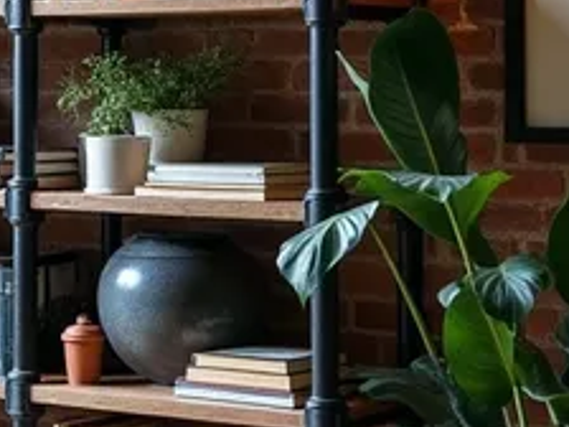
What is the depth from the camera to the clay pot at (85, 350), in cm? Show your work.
Edges: (79, 315), (88, 386)
Physical span across the line of sight ~ 13.8 cm
Span in the image = sqrt((88 - 79)**2 + (386 - 315)**2) = 72 px
Focal length ~ 2120 px
Depth = focal length * physical span / span in the image = 2120 * 13.8 / 72 = 406.3 cm
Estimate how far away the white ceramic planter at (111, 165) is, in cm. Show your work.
Edges: (82, 163), (148, 163)
Physical span across the line of sight ~ 12.8 cm
Span in the image = 148 - 82 = 66 px
Depth = focal length * physical span / span in the image = 2120 * 12.8 / 66 = 411.2 cm
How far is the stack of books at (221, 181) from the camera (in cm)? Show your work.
Edges: (145, 181), (307, 181)
Physical span across the line of sight ~ 29.8 cm
Span in the image = 307 - 145 = 162 px
Depth = focal length * physical span / span in the image = 2120 * 29.8 / 162 = 390.0 cm
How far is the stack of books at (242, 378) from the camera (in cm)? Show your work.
Edges: (176, 380), (310, 387)
Physical span across the line of sight ~ 24.2 cm
Span in the image = sqrt((310 - 176)**2 + (387 - 380)**2) = 134 px
Depth = focal length * physical span / span in the image = 2120 * 24.2 / 134 = 382.9 cm
